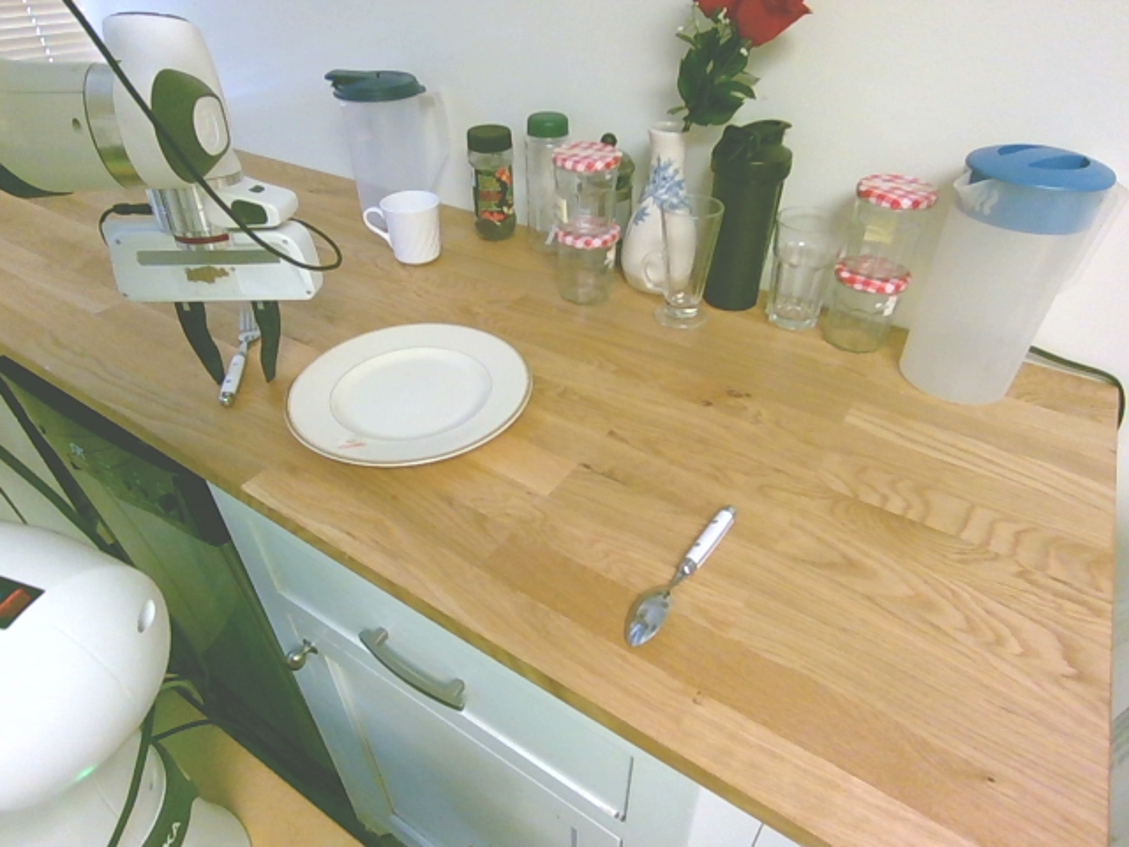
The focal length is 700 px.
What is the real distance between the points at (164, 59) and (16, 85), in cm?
10.4
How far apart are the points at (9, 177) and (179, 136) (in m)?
0.133
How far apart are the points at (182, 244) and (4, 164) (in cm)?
15.9
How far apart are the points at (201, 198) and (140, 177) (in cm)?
8.9
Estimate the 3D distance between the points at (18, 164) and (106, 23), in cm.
14.9
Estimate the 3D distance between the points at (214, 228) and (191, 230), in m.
0.023
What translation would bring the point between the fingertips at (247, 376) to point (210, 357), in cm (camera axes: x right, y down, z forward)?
-3.2, -2.0, -1.9
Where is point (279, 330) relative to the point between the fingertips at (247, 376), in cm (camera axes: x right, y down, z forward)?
4.5, -4.8, -2.4
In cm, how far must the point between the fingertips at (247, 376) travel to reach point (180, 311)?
9.5
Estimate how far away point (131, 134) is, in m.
0.529
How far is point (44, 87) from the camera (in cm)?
51.8
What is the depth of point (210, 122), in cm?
57.9
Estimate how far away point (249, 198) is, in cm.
65.7
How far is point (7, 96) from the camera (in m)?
0.512
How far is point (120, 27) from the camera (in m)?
0.569
